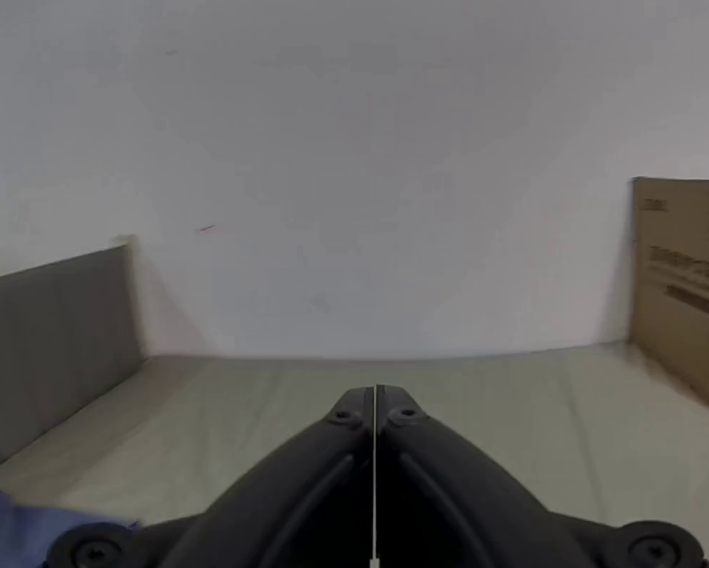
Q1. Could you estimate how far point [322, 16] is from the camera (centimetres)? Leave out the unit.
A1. 95.7

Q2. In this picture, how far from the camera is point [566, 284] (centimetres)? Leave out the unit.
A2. 108.0

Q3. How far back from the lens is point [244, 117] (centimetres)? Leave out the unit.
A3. 104.5

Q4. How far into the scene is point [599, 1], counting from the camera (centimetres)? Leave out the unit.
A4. 86.2

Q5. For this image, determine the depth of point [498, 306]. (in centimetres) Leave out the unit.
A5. 111.0

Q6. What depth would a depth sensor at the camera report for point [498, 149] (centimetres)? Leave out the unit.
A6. 100.9

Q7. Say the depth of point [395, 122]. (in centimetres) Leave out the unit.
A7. 101.6

